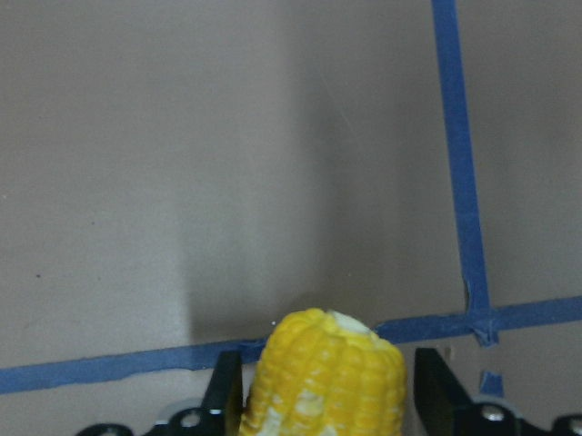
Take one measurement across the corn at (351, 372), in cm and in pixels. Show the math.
True span ≈ 5.1 cm
Edges: (255, 372), (405, 372)
Span in pixels = 405 - 255 = 150 px
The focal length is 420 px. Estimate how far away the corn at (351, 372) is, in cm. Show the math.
Distance = focal length × true span / span in pixels = 420 × 5.1 / 150 = 14.3 cm
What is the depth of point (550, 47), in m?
0.173
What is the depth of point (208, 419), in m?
0.111
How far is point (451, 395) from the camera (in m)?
0.120
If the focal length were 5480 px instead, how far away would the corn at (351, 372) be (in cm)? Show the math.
Distance = focal length × true span / span in pixels = 5480 × 5.1 / 150 = 186.3 cm
